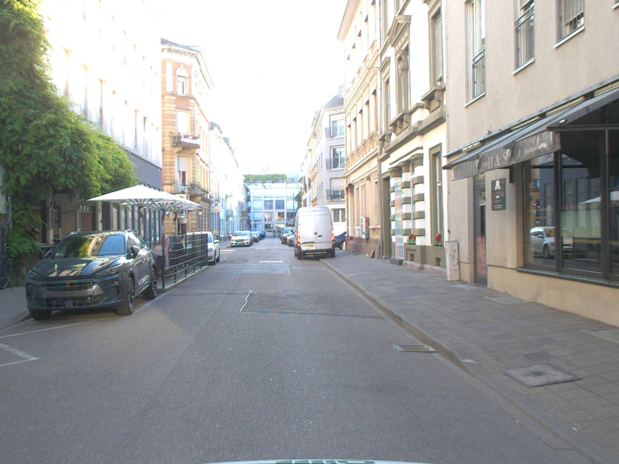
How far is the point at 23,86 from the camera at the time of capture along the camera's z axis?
1578 cm

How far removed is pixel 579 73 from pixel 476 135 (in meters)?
4.96

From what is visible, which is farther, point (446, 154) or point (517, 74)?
point (446, 154)

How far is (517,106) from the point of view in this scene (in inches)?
476

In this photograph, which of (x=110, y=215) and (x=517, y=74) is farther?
(x=110, y=215)

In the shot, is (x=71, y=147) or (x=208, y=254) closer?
(x=71, y=147)

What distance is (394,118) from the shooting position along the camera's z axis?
79.5ft

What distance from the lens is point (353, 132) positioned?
3764 centimetres

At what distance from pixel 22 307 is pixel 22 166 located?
449cm

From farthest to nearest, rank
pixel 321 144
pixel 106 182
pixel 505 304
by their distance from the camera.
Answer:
pixel 321 144
pixel 106 182
pixel 505 304

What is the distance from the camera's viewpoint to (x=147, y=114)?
34.9m

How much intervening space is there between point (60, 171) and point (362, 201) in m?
21.2

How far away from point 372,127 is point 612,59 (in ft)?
72.9

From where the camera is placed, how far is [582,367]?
690 cm

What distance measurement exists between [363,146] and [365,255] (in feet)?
17.7

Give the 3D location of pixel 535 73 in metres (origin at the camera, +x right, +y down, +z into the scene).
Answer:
(4.03, -2.70, 11.24)

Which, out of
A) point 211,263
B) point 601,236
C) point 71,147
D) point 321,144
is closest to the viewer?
point 601,236

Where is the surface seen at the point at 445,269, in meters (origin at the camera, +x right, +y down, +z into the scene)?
(3.83, 1.01, 17.65)

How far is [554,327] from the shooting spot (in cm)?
910

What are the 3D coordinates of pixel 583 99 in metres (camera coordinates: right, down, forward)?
(4.00, -1.85, 9.24)

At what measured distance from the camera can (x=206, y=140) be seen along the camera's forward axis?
6500 cm

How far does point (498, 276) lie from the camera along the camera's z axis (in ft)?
43.8

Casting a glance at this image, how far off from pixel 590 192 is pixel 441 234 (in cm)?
421
